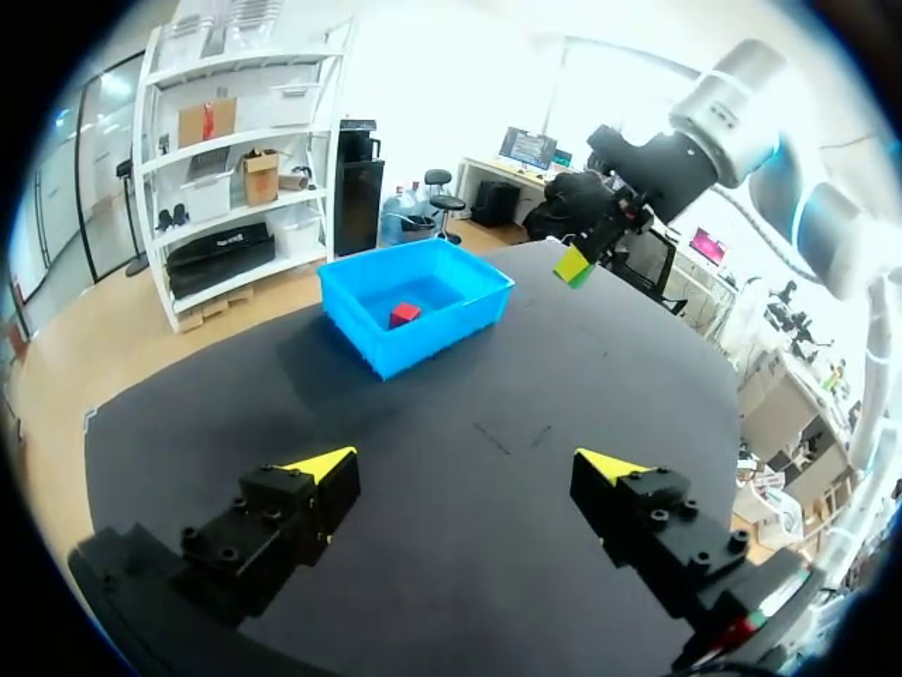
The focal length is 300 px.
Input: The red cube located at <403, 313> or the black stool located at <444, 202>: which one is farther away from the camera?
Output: the black stool
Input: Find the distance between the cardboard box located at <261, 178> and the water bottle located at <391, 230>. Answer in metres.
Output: about 1.149 m
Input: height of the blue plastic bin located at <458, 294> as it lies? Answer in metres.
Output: about 0.073 m
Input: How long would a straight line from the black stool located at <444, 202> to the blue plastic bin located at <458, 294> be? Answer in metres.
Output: about 2.004 m
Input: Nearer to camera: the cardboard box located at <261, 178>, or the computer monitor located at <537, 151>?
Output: the cardboard box
